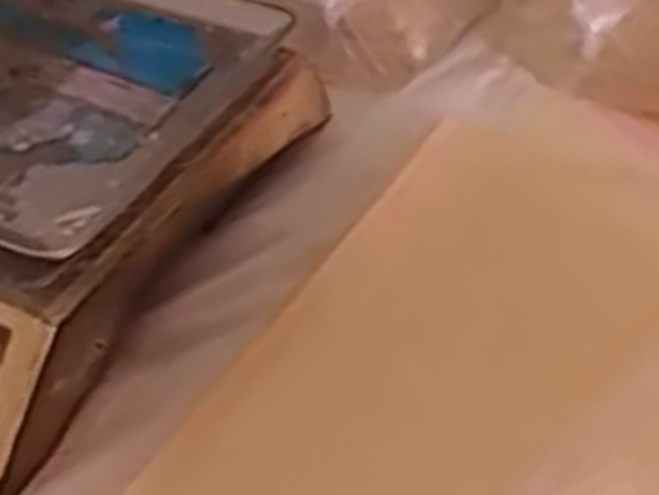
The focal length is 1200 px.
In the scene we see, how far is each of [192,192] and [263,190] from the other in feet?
0.29

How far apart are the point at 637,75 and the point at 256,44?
0.781ft

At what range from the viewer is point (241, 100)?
66.4 centimetres

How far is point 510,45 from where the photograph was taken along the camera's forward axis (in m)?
0.80

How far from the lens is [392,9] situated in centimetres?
75.5

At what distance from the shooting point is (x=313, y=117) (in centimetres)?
73.2

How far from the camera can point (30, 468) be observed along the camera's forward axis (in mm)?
588

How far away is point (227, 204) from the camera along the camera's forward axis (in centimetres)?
72.1

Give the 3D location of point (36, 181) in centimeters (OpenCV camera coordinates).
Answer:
(-14.8, -3.4, 61.1)

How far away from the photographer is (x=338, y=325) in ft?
2.02

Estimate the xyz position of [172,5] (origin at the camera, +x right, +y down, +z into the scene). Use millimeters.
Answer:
(-95, -147, 721)

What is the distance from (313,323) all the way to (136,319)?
103 mm

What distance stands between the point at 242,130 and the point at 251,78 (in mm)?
30

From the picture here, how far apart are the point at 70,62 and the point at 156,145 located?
0.319ft

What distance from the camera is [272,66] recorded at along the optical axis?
684 mm

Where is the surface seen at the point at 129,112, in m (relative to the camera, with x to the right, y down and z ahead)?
(-0.107, -0.073, 0.644)

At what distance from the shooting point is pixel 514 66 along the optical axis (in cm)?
76.6

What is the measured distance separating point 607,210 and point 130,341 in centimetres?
26.6
